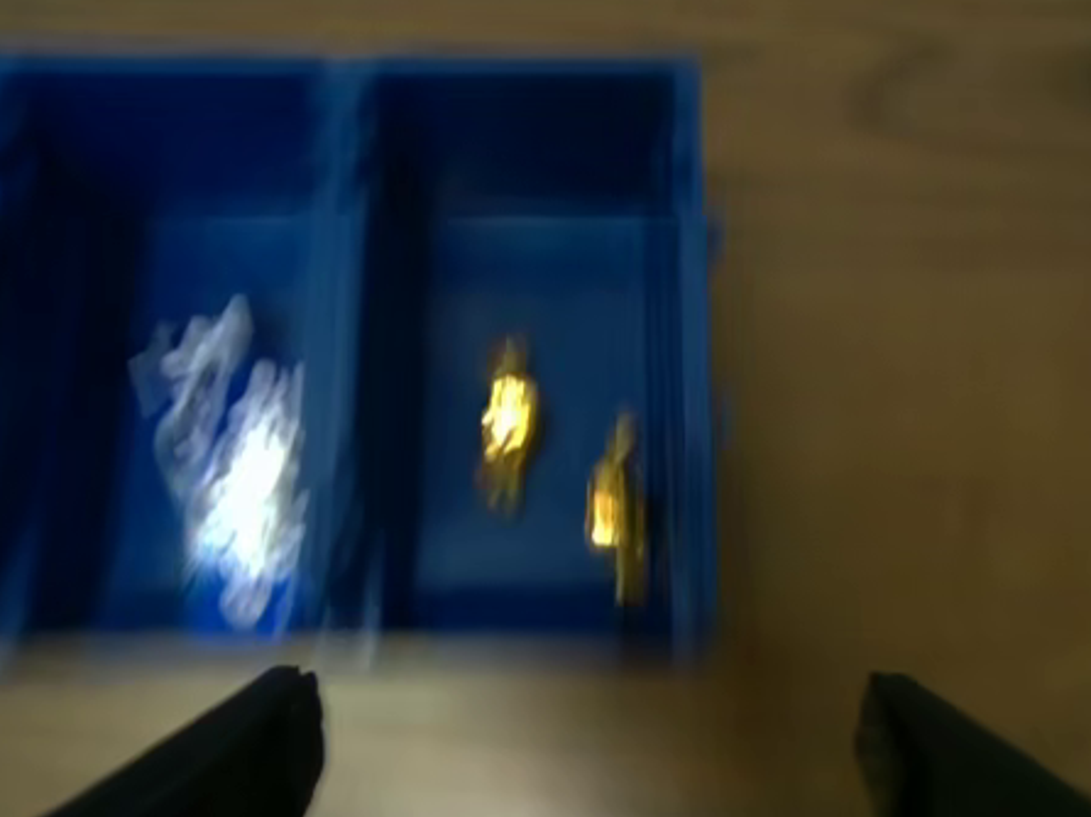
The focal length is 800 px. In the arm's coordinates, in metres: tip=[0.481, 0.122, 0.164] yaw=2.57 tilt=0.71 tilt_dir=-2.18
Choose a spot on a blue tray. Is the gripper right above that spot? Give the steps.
Blue tray: pixel (439, 204)
Going straight down, the gripper lands at: (582, 629)
Offset right in the image ≈ -0.056 m
Offset up in the image ≈ 0.148 m
Image right, in the arm's axes = (cos(yaw), sin(yaw)) = (cos(2.57), sin(2.57)) = (-0.841, 0.541)
Image up, in the arm's axes = (-sin(yaw), cos(yaw)) = (-0.541, -0.841)
Move = offset right × image right + offset up × image up = -0.056 × (-0.841, 0.541) + 0.148 × (-0.541, -0.841) = (-0.033, -0.155) m
New position = tip + move = (0.481, 0.122) + (-0.033, -0.155) = (0.448, -0.033) m
Distance to move = √((-0.033)² + (-0.155)²) = 0.158 m
Lined up (within 0.02 m)? 0.158 ≥ 0.02, so no
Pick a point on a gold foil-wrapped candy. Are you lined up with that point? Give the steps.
Gold foil-wrapped candy: pixel (510, 424)
Going straight down, the gripper lands at: (582, 629)
Offset right in the image ≈ -0.027 m
Offset up in the image ≈ 0.070 m
Image right, in the arm's axes = (cos(yaw), sin(yaw)) = (cos(2.57), sin(2.57)) = (-0.841, 0.541)
Image up, in the arm's axes = (-sin(yaw), cos(yaw)) = (-0.541, -0.841)
Move = offset right × image right + offset up × image up = -0.027 × (-0.841, 0.541) + 0.070 × (-0.541, -0.841) = (-0.015, -0.073) m
New position = tip + move = (0.481, 0.122) + (-0.015, -0.073) = (0.466, 0.049) m
Distance to move = √((-0.015)² + (-0.073)²) = 0.075 m
Lined up (within 0.02 m)? 0.075 ≥ 0.02, so no
